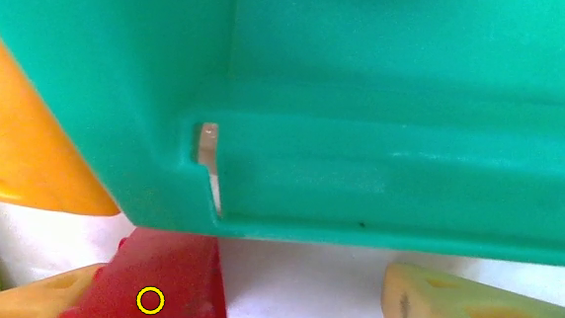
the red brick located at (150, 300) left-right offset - 0.016 metres to the left
